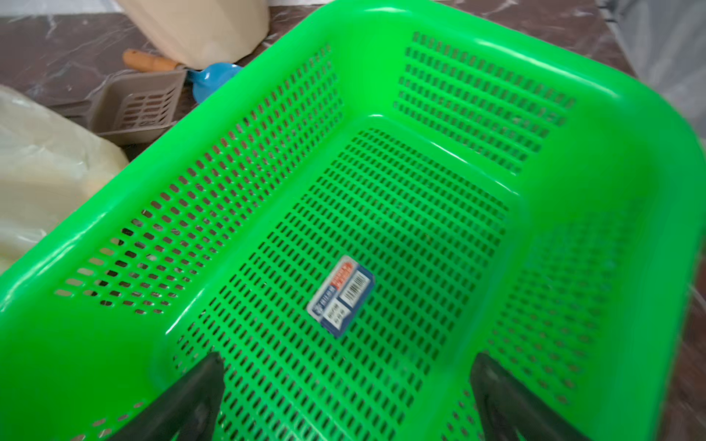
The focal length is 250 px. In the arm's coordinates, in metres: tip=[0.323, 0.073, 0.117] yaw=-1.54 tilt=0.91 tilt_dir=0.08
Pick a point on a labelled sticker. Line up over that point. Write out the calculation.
Labelled sticker: pixel (334, 305)
Going straight down, the gripper lands at: (355, 356)
Gap right in the image ≈ -0.017 m
Gap up in the image ≈ 0.035 m
Image right, in the arm's axes = (cos(yaw), sin(yaw)) = (cos(-1.54), sin(-1.54)) = (0.031, -1.000)
Image up, in the arm's axes = (-sin(yaw), cos(yaw)) = (1.000, 0.031)
Move = gap right × image right + gap up × image up = -0.017 × (0.031, -1.000) + 0.035 × (1.000, 0.031) = (0.034, 0.018) m
New position = tip + move = (0.323, 0.073) + (0.034, 0.018) = (0.357, 0.091) m
Length of the move = √(0.034² + 0.018²) = 0.038 m
Lined up before moving (within 0.02 m)? 0.038 ≥ 0.02, so no
